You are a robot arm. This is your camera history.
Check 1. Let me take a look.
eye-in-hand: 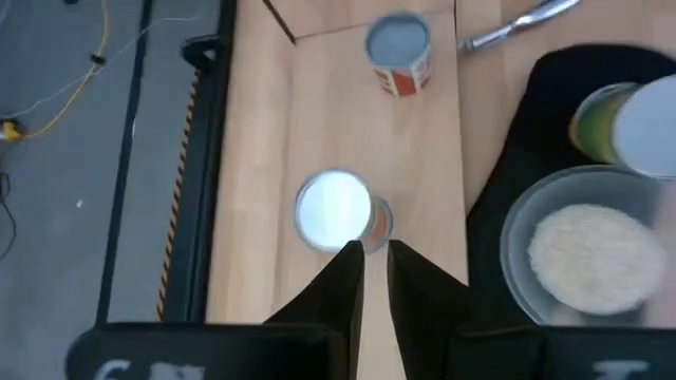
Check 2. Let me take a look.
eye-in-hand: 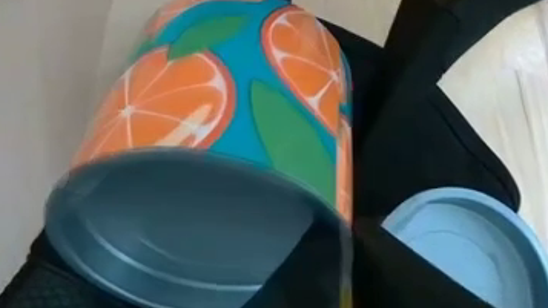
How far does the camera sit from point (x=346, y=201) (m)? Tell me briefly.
Roughly 0.100 m.
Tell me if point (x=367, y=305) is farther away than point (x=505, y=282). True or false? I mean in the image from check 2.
false
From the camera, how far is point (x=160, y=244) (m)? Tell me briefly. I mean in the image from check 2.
0.128 m from the camera.
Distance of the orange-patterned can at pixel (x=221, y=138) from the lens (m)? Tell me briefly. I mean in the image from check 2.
That's 0.089 m.
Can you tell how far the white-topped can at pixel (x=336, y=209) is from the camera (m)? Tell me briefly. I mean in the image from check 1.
0.274 m from the camera.
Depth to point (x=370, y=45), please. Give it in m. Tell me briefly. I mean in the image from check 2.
Its depth is about 0.196 m.
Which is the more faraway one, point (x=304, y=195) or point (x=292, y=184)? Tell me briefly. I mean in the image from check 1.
Point (x=292, y=184), I'd say.
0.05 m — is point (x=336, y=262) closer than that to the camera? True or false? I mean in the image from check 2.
false
